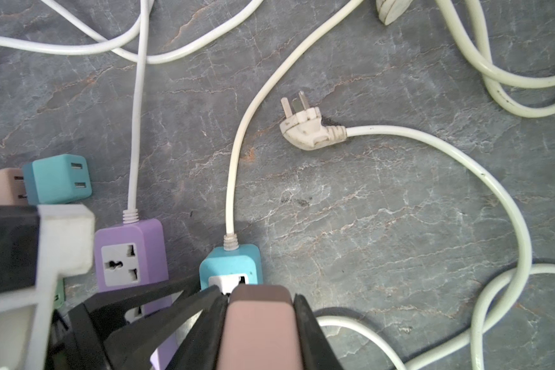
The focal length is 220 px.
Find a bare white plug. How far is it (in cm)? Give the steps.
Position in the image: (308, 128)
Edge pixels: (282, 106), (330, 145)
Span in the image = sqrt((330 - 282)^2 + (145 - 106)^2) = 62 px
Physical span ≈ 5.0 cm
Depth = focal length * physical span / span in the image = 220 * 5.0 / 62 = 17.7 cm
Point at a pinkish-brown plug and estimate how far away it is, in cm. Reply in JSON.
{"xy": [260, 332], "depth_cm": 7.1}
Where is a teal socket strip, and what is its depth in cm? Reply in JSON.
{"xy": [230, 260], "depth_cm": 17.9}
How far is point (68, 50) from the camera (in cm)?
19.7
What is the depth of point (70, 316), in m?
0.141
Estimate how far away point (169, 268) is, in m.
0.217
